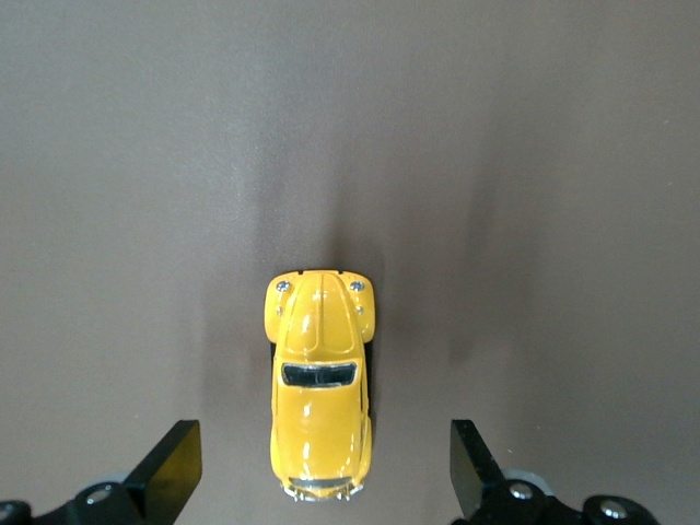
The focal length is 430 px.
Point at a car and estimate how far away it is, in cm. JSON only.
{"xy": [321, 373], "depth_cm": 17.1}
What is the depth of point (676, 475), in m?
0.220
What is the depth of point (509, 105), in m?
0.187
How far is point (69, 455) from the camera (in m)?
0.205
